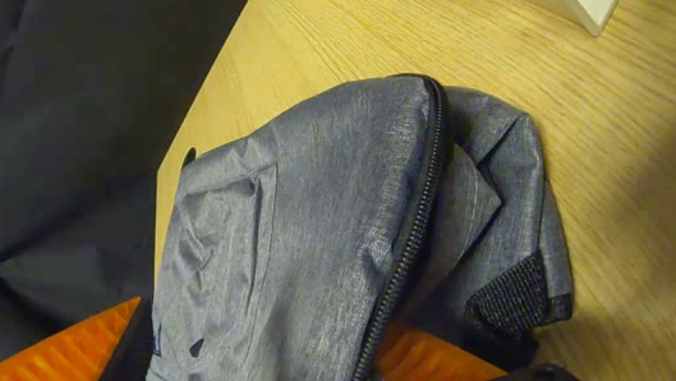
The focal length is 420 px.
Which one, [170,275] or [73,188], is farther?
[73,188]

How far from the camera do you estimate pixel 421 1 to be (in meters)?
0.27

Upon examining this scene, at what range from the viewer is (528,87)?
193 millimetres

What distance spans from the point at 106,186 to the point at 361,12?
65.1cm

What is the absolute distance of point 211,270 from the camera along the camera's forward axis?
0.31 metres

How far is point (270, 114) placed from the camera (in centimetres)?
40.5

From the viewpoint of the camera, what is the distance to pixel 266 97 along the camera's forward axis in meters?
0.42

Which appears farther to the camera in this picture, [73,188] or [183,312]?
[73,188]

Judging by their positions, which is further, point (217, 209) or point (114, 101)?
point (114, 101)

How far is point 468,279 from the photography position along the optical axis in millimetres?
166

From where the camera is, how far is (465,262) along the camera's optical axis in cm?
17.0

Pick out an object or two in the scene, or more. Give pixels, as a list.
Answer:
- black zipper (401, 266)
- grey schoolbag (306, 279)

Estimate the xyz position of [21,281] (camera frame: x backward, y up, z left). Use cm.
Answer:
(-78.9, -30.5, 76.7)

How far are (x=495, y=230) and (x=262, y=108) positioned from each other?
320mm

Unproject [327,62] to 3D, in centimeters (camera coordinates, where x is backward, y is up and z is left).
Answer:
(-34.5, 12.7, 0.6)

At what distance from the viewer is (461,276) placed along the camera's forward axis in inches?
6.66

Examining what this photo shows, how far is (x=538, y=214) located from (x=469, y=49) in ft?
0.42

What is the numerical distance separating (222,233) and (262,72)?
23.6 cm
